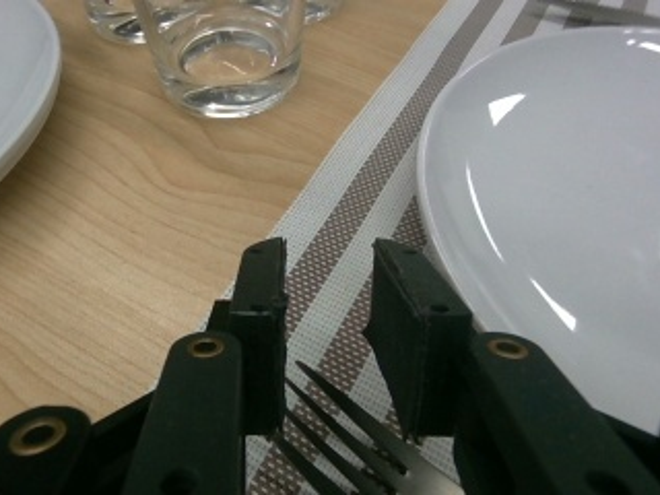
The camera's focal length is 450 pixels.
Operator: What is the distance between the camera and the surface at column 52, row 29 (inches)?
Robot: 7 inches
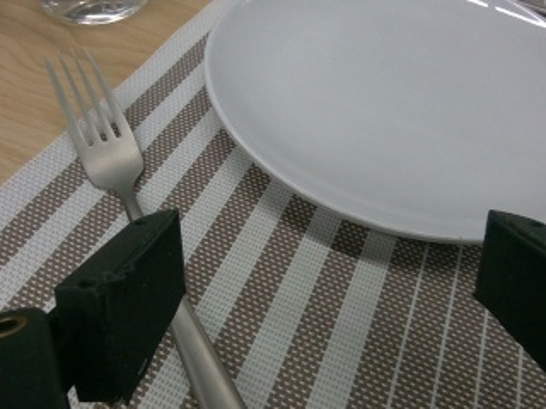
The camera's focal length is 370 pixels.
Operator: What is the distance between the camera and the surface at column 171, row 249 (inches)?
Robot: 3 inches
